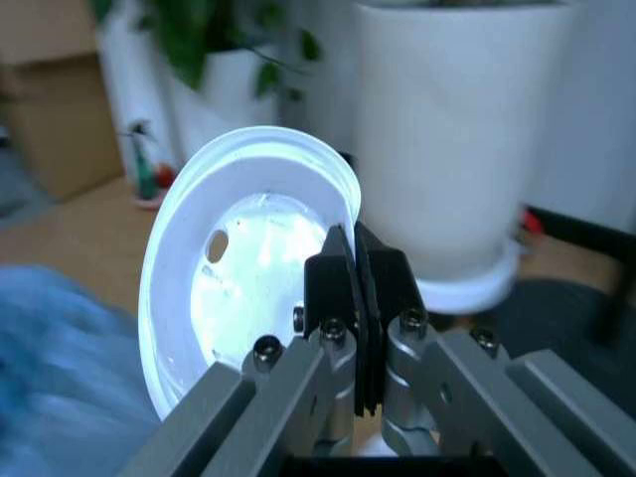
Need the farther of the spot at (41, 44) and the white plant pot at (447, 130) from the camera. the spot at (41, 44)
Give me the depth of the spot at (446, 88). 546 millimetres
Which of the two, the spot at (371, 166) or the spot at (314, 80), is further from the camera? the spot at (314, 80)
Based on this photo, what's the distance between the white plant pot at (447, 130) and the spot at (79, 55)? 1341 millimetres
